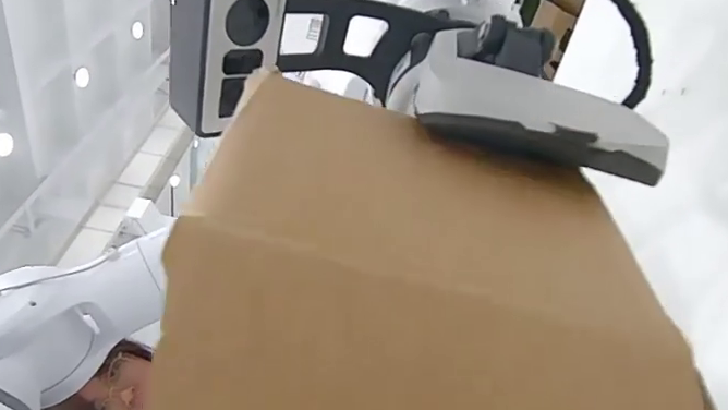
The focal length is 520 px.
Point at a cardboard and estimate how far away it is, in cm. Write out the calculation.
Location: (419, 353)
Edges: (167, 293), (701, 399)
Apparent size = √((701 - 167)² + (399 - 293)²) = 544 px
Real size ≈ 7.4 cm
Distance from the camera = focal length × real size / apparent size = 520 × 7.4 / 544 = 7.1 cm
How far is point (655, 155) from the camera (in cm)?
10.2
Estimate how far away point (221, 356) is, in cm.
6.4
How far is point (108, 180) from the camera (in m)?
5.77
